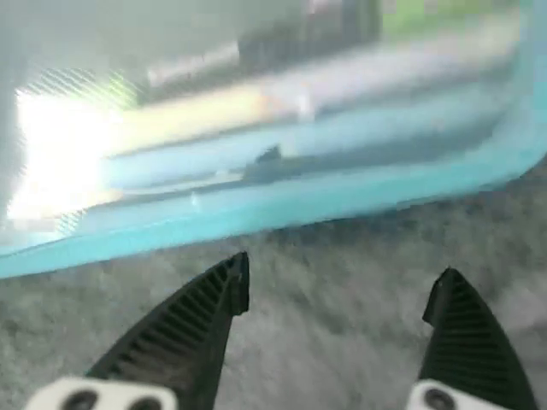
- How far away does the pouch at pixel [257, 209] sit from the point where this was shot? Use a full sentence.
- In this image, the depth of the pouch at pixel [257, 209] is roughly 5 in.
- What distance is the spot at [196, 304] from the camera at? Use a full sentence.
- In camera coordinates, the spot at [196, 304] has a depth of 4 in.
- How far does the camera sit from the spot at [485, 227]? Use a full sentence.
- The distance from the camera to the spot at [485, 227] comes out to 6 in.
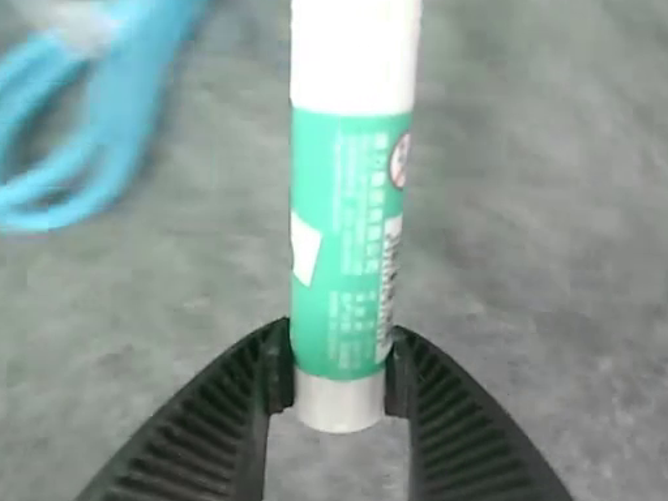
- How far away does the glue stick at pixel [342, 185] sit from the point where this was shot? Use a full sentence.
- In this image, the depth of the glue stick at pixel [342, 185] is roughly 4 in.
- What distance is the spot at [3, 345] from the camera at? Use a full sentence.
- In camera coordinates, the spot at [3, 345] has a depth of 7 in.
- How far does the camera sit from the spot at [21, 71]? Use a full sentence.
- The distance from the camera to the spot at [21, 71] comes out to 7 in.
